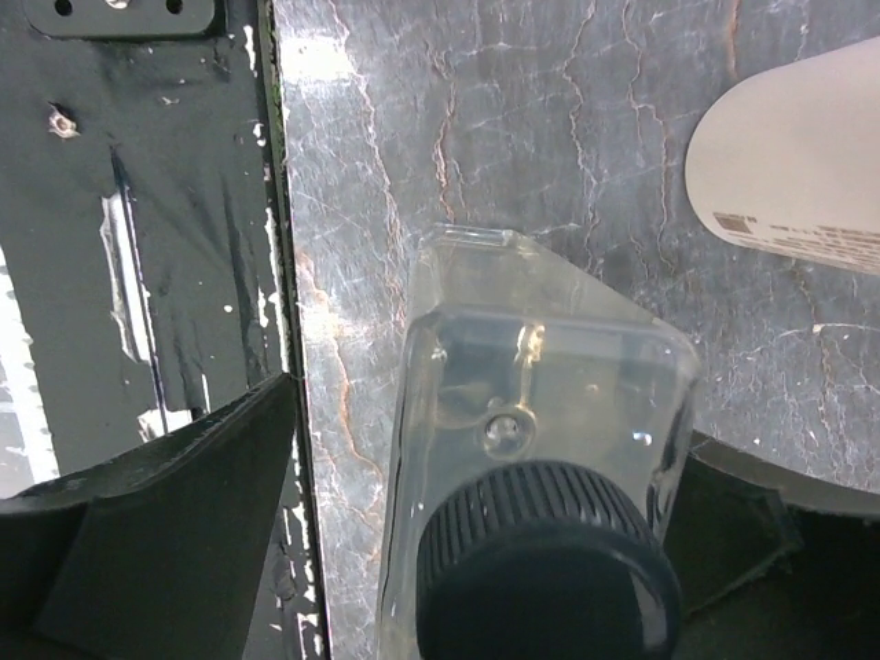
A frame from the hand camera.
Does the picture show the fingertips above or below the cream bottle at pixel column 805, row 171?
below
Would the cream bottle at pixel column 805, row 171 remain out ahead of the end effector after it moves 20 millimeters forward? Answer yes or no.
yes
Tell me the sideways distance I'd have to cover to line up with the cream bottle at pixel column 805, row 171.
108 millimeters right
